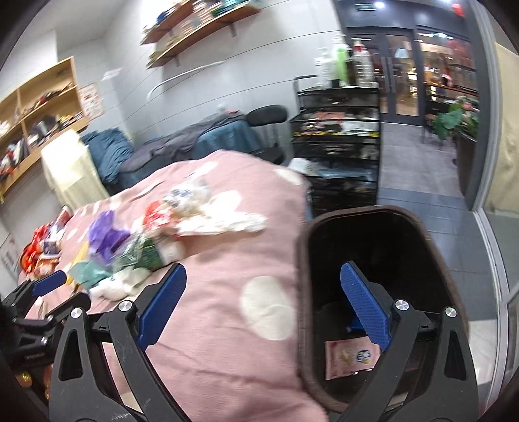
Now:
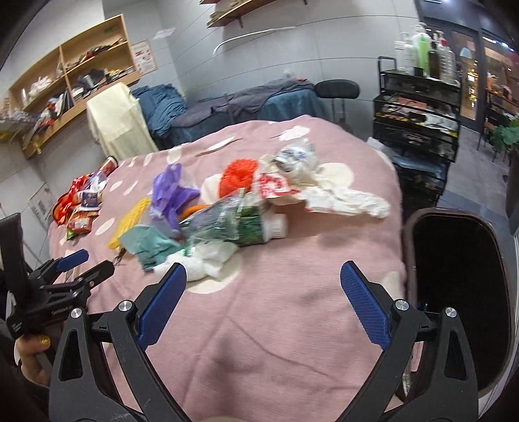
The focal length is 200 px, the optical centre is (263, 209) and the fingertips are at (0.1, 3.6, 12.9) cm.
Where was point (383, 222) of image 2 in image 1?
[262, 235]
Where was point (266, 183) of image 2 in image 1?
[156, 218]
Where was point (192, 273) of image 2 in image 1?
[116, 292]
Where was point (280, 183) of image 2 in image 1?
[163, 217]
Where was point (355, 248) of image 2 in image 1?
[224, 260]
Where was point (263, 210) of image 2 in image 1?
[159, 240]
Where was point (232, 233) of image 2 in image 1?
[139, 260]
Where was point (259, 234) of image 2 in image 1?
[159, 259]
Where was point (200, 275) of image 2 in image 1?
[122, 293]
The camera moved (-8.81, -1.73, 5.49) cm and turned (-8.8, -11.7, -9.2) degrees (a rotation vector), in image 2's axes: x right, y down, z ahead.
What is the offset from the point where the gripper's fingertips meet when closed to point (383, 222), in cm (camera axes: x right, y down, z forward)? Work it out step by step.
Same point in image 1: (262, 235)
Lens distortion: too large to triangulate
Depth by eye: about 19.7 cm
Right of the camera: about 13.7 cm
Down from the camera: about 1.5 cm
Offset = (right, down, depth) - fingertips = (13.7, 1.5, 19.7) - (0.1, 3.6, 12.9) = (13.6, -2.1, 6.8) cm
Between the fingers? no
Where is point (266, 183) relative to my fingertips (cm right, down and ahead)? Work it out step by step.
Same point in image 1: (156, 218)
Lens distortion: too large to triangulate
Depth by eye: about 19.0 cm
Right of the camera = (x - centre x) * depth / focal length = (266 - 263) * 19.0 / 200 = 0.3 cm
Down from the camera = (y - centre y) * depth / focal length = (183 - 209) * 19.0 / 200 = -2.5 cm
Offset = (right, down, depth) - fingertips = (0.3, -2.5, 19.0) - (0.1, 3.6, 12.9) = (0.2, -6.1, 6.1) cm
Between the fingers? no
